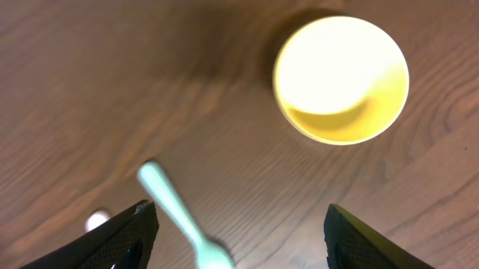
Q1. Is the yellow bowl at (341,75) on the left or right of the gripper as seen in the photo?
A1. right

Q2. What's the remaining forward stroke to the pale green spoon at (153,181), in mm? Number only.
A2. 151

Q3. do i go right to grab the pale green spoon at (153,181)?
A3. no

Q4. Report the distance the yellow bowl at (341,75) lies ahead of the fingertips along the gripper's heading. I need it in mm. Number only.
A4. 198

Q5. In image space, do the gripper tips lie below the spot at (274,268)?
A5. no

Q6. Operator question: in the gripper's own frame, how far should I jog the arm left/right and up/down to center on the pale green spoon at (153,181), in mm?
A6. left by 94; down by 90

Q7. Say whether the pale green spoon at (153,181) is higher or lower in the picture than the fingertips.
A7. higher

